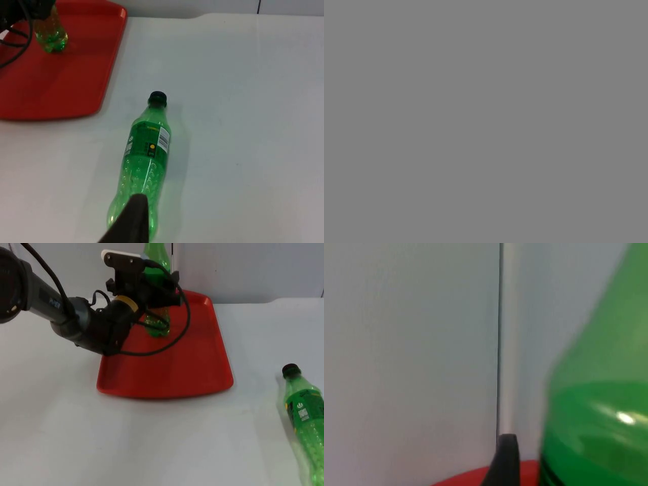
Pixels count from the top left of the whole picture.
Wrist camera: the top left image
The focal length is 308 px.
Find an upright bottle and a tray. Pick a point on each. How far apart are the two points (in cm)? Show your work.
Upright bottle: at (49, 35), depth: about 62.5 cm
Tray: at (56, 81), depth: about 59.5 cm
Difference across the image: about 10.0 cm
Depth difference = 62.5 - 59.5 = 3.0 cm
Straight-line distance = sqrt(difference across the image^2 + depth difference^2) = sqrt(10.0^2 + 3.0^2) = 10.4 cm
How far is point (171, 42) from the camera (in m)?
0.662
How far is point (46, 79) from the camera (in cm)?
60.1
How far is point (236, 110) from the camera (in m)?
0.527
